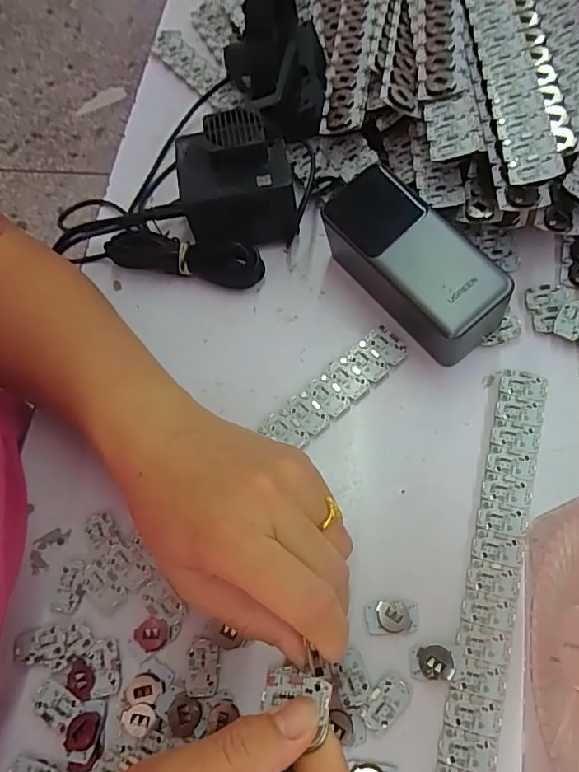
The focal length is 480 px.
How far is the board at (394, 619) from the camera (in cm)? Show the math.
Edges: (365, 617), (418, 617)
Actual span ≈ 3.0 cm
Apparent span = 418 - 365 = 53 px
Distance = focal length * actual span / apparent span = 480 * 3.0 / 53 = 27.2 cm
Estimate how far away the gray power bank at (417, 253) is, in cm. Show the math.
Edges: (338, 188), (489, 334)
Actual span ≈ 13.9 cm
Apparent span = sqrt((489 - 338)^2 + (334 - 188)^2) = 210 px
Distance = focal length * actual span / apparent span = 480 * 13.9 / 210 = 31.8 cm
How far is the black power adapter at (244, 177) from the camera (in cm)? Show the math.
Edges: (238, 106), (238, 242)
Actual span ≈ 9.8 cm
Apparent span = 242 - 106 = 136 px
Distance = focal length * actual span / apparent span = 480 * 9.8 / 136 = 34.6 cm
